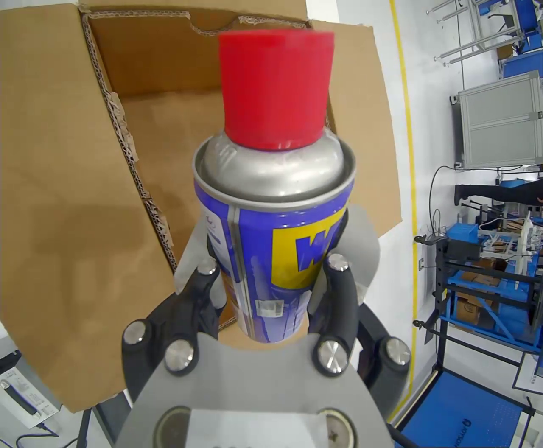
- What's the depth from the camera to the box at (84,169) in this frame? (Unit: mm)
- 142 millimeters
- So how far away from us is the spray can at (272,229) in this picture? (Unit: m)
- 0.07 meters
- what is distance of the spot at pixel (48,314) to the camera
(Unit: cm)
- 14 centimeters
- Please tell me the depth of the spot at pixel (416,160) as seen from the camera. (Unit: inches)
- 78 inches
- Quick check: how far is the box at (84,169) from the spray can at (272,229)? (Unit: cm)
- 16 centimeters
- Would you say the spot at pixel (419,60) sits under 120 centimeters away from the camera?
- no
